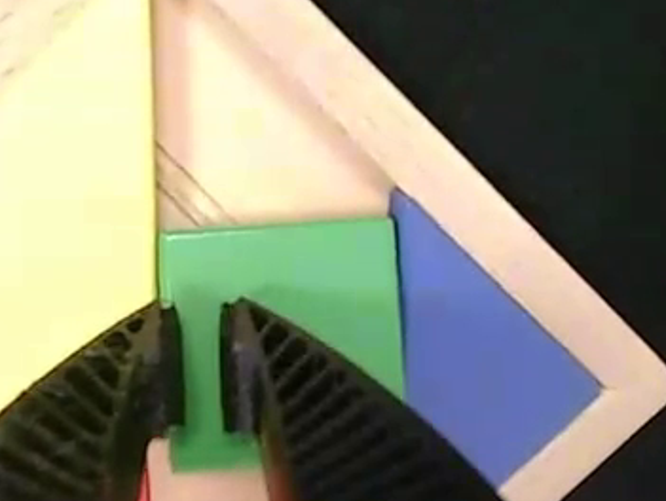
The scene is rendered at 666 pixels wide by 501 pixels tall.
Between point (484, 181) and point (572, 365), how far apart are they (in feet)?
0.116

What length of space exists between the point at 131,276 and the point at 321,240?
29 millimetres

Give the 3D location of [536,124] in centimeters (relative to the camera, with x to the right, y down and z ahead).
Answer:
(3.2, -2.0, 14.1)

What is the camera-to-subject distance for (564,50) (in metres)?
0.139

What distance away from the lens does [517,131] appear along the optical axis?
14.1 centimetres

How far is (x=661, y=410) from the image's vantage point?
161 mm

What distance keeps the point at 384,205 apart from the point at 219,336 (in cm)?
3.3

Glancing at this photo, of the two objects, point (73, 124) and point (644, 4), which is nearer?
point (73, 124)

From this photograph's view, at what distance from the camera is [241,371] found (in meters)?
0.116

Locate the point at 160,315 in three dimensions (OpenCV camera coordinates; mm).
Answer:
(-25, 9, 122)

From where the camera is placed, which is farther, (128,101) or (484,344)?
(484,344)

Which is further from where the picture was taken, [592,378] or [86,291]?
[592,378]

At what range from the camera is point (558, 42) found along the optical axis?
0.138 m

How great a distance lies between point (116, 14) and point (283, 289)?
0.047m

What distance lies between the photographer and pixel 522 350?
0.471ft

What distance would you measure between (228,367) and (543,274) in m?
0.053

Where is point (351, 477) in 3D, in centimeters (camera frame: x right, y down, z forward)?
(0.2, 2.5, 9.5)

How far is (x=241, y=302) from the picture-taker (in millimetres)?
127

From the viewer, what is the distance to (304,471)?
9.6cm

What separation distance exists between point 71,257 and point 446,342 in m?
0.060

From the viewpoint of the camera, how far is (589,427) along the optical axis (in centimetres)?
15.0
